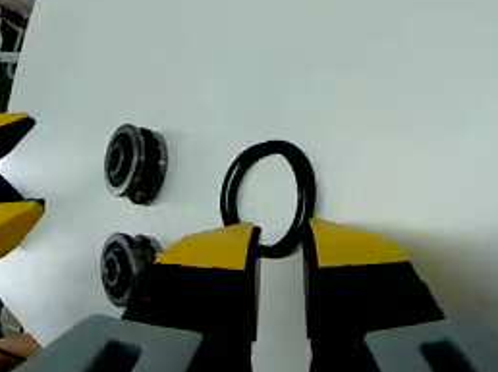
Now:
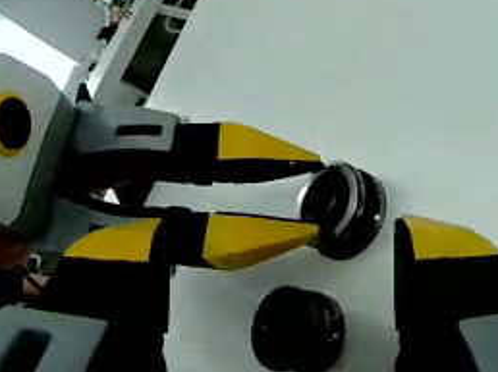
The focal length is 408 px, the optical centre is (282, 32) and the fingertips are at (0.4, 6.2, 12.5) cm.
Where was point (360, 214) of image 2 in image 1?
[143, 161]
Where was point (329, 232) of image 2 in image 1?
[124, 182]
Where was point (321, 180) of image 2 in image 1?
[113, 144]
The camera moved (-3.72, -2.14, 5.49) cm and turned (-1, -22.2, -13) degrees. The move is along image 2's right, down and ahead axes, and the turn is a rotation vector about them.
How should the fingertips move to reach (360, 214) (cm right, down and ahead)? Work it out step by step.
Same point in image 1: (143, 161)
Lens distortion: too large to triangulate
Depth: about 15.2 cm
Right of the camera: about 3.2 cm
Down from the camera: about 7.4 cm
Offset = (right, down, depth) - fingertips = (3.2, 7.4, 15.2) - (0.4, 6.2, 12.5) = (2.8, 1.2, 2.7) cm
Is that point where the fingertips would close? no
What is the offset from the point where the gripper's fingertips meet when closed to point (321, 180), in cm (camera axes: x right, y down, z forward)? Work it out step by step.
Same point in image 1: (113, 144)
Lens distortion: significant, but it mostly cancels in the depth
With the camera's turn undone = (113, 144) rotated by (1, 22.2, 13) degrees = (261, 107)
Disparity in y = 107 - 180 = -73 px
Pixels from centre = 107 - 32 = 75 px
Depth = (focal length * move down - pixels from centre * move ahead) / disparity = (408 * (-2.14) - 75 * 5.49) / (-73) = (-873.12 - 411.75) / (-73) = -1284.87 / (-73) = 17.6 cm
Right of the camera: about 1.8 cm
Down from the camera: about 6.7 cm
Offset = (right, down, depth) - fingertips = (1.8, 6.7, 17.6) - (0.4, 6.2, 12.5) = (1.4, 0.5, 5.1) cm
Is that point where the fingertips would close? no
